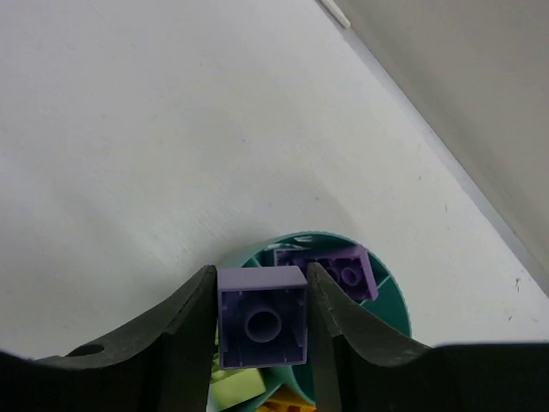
Seen from the camera, the spot at (508, 188) lies further off than the spot at (59, 92) by about 149 mm.
The spot at (487, 364) sits 32 mm from the camera.
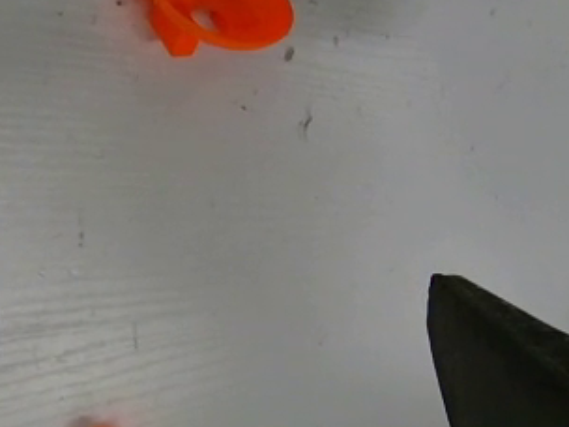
Seen from the camera, the spot at (405, 289) lies further off than the spot at (126, 328) by about 95 mm.
The spot at (73, 375) sits 227 mm from the camera.
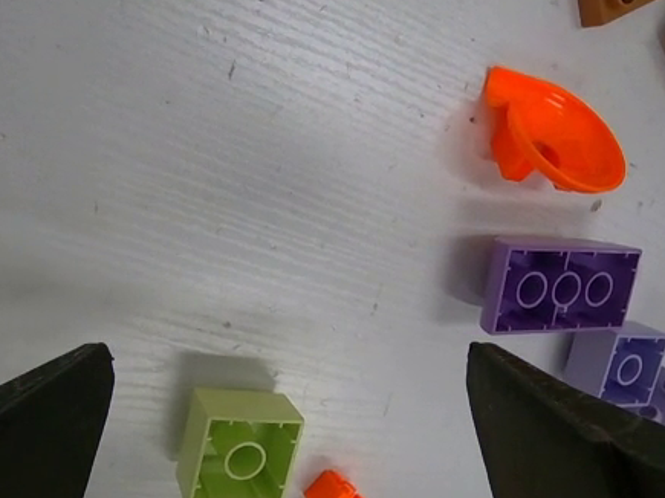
The spot at (447, 58) sits 199 mm from the camera.
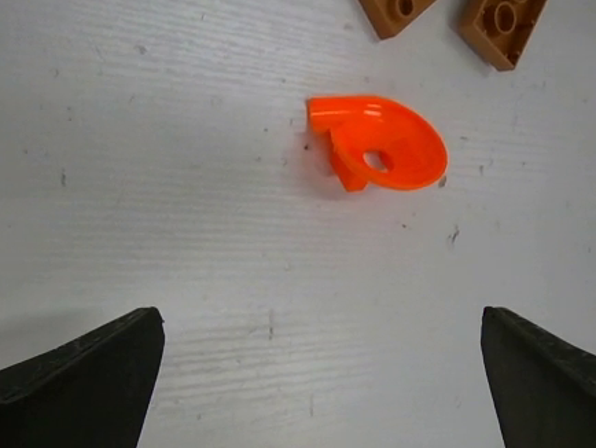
The spot at (500, 140) sits 254 mm from the camera.
